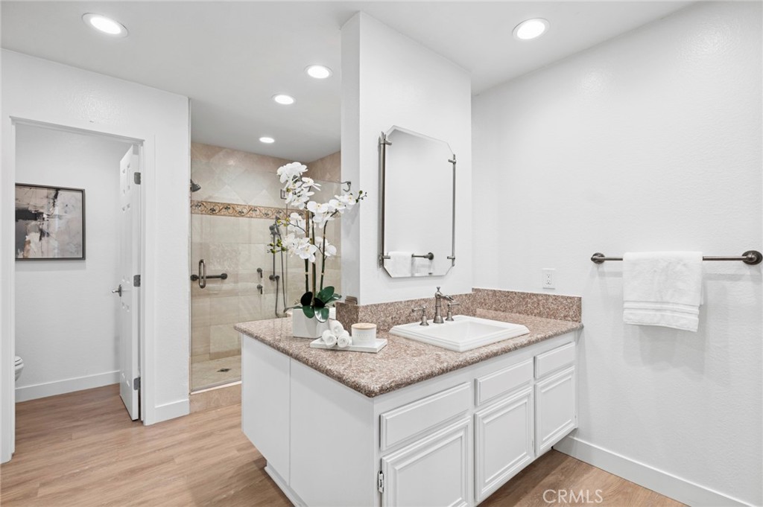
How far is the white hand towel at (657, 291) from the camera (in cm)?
169.5
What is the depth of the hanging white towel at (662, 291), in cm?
169.5
